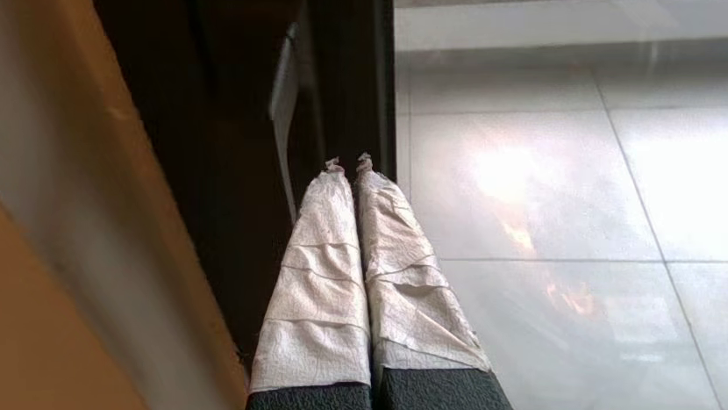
Query: Depth comparison between the spot at pixel (456,92) and the spot at pixel (609,356): which is farther?
Result: My answer is the spot at pixel (456,92).
Query: Which is at a greater distance from the camera, the spot at pixel (608,407) or the spot at pixel (477,154)?
Result: It's the spot at pixel (477,154).
Query: Say the depth of the spot at pixel (686,248). In meters, please. No need to be exact.
Result: 1.4 metres.
Query: Depth reading at the spot at pixel (488,40) in meters? No need to be exact.
Result: Maybe 1.9 metres.
Query: Give the depth of the spot at pixel (523,305) relative to the camera. In meters, please. No need to be exact.
Result: 1.4 metres, roughly.
